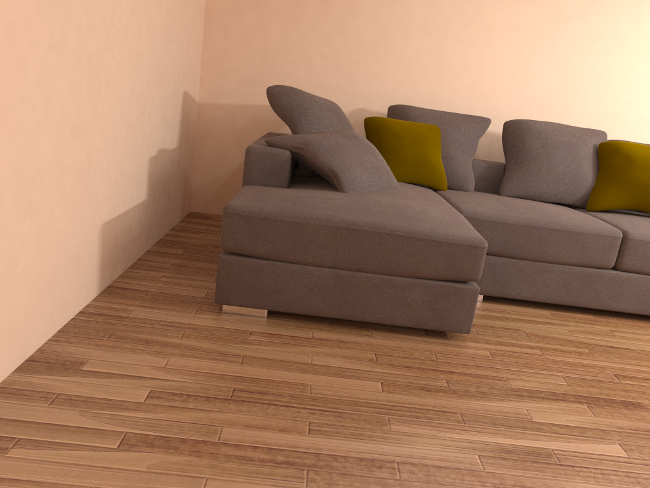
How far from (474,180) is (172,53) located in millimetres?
2228

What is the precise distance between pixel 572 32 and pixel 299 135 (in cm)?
255

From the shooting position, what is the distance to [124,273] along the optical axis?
3109 millimetres

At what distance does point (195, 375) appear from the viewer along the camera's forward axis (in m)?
2.15

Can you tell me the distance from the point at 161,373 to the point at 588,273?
2535 mm

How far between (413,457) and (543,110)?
11.6 ft

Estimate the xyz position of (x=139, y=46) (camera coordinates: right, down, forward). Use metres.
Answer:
(-0.97, -1.03, 2.94)

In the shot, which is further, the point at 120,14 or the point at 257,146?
the point at 257,146

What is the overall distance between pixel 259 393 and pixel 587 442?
1.21m

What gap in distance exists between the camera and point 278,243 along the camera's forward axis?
264 cm

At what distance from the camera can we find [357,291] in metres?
2.71

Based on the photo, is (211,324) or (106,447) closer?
(106,447)

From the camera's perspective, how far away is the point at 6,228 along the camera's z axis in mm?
1847

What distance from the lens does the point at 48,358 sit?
213cm

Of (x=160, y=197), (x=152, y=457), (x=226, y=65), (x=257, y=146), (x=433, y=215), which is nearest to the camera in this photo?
(x=152, y=457)

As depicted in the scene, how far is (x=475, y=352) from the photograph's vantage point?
8.83ft

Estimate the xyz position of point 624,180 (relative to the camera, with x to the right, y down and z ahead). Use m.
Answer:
(2.01, -0.42, 3.79)

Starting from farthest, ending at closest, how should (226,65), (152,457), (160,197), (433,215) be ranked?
(226,65) → (160,197) → (433,215) → (152,457)

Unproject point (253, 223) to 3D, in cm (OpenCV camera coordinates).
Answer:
(-33, -9, 262)

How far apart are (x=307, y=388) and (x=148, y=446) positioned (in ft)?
2.15

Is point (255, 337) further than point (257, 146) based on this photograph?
No

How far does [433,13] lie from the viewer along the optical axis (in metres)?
4.34

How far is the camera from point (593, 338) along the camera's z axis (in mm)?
3079
